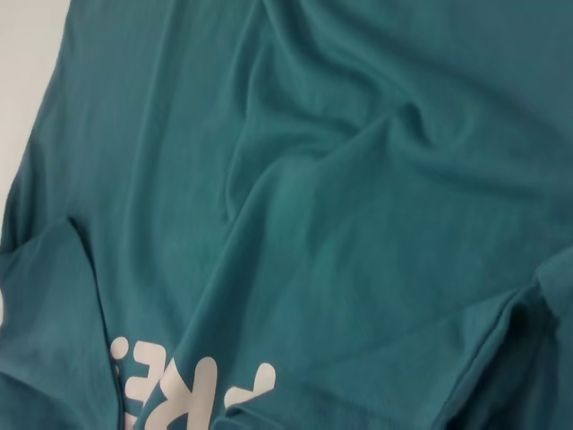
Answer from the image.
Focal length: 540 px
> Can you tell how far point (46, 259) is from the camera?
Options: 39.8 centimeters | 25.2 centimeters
39.8 centimeters
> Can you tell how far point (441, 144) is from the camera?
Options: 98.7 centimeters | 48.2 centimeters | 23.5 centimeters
23.5 centimeters
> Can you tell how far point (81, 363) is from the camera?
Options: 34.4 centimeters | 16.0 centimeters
34.4 centimeters
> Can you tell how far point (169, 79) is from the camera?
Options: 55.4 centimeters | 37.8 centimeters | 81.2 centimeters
37.8 centimeters
